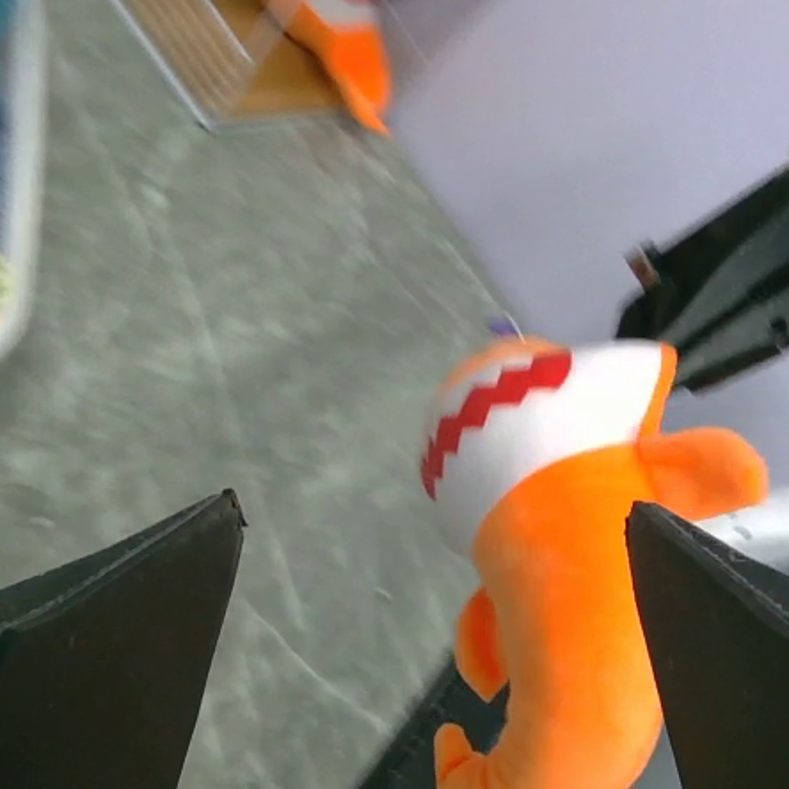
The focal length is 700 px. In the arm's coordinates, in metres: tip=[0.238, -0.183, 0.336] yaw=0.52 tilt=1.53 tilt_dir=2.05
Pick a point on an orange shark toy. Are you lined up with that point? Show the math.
Orange shark toy: at (546, 445)
Spot straight below the gripper: (27, 747)
Error right in the picture ≈ 0.063 m
Error up in the picture ≈ 0.058 m
Picture right, in the arm's axes = (cos(yaw), sin(yaw)) = (cos(0.52), sin(0.52)) = (0.868, 0.497)
Picture up, in the arm's axes = (-sin(yaw), cos(yaw)) = (-0.497, 0.868)
Move = error right × picture right + error up × picture up = 0.063 × (0.868, 0.497) + 0.058 × (-0.497, 0.868) = (0.026, 0.082) m
Goal = tip + move = (0.238, -0.183) + (0.026, 0.082) = (0.264, -0.101) m
Distance to move = √(0.026² + 0.082²) = 0.086 m
Lined up (within 0.02 m)? 0.086 ≥ 0.02, so no
